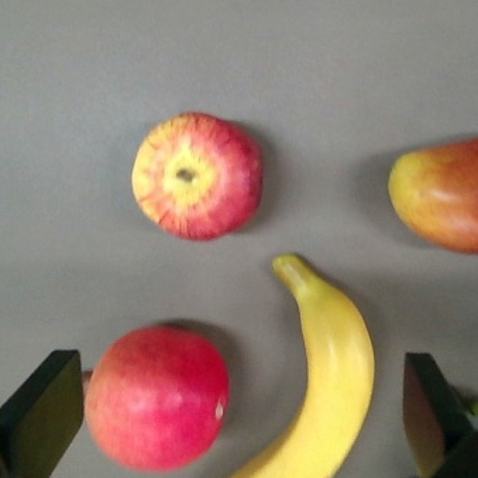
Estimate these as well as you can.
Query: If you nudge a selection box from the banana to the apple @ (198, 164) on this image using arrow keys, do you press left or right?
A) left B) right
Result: A
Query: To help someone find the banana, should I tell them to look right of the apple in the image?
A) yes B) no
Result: A
